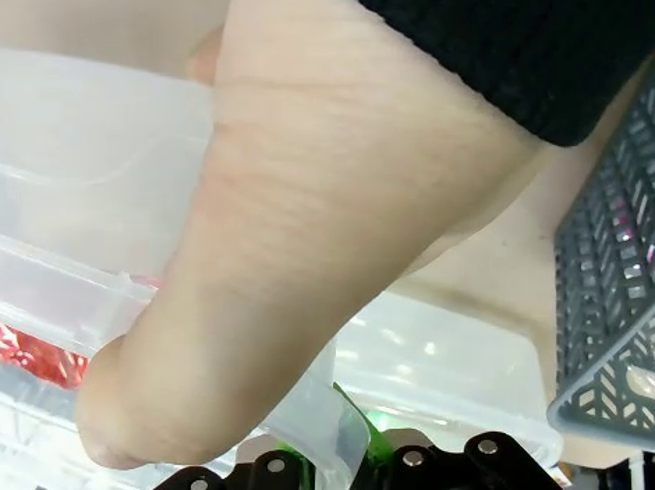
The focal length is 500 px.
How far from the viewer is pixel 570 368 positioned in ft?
0.721

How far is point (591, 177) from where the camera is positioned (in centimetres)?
26.3

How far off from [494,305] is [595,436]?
14.0cm

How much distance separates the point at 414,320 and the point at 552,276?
0.349 ft

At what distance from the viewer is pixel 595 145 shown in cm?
25.4

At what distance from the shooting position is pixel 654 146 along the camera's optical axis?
197 millimetres

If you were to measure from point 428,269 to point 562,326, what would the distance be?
118 millimetres

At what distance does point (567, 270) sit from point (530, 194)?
0.052 meters

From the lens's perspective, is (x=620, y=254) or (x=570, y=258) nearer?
(x=620, y=254)

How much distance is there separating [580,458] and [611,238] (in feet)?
1.365

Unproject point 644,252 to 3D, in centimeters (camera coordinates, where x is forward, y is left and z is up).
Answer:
(18.3, -13.3, -0.1)

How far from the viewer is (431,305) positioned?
1.228ft

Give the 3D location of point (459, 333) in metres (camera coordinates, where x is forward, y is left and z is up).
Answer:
(0.363, -0.098, -0.064)

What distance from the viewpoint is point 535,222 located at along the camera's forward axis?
11.87 inches

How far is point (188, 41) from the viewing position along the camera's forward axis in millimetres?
261

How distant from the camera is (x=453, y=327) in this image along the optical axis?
1.197ft

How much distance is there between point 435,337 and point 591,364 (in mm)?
170

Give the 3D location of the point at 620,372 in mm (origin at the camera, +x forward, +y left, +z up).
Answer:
(258, -175, -72)

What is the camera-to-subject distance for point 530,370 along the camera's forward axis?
1.150ft

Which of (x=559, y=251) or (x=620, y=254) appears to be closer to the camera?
(x=620, y=254)
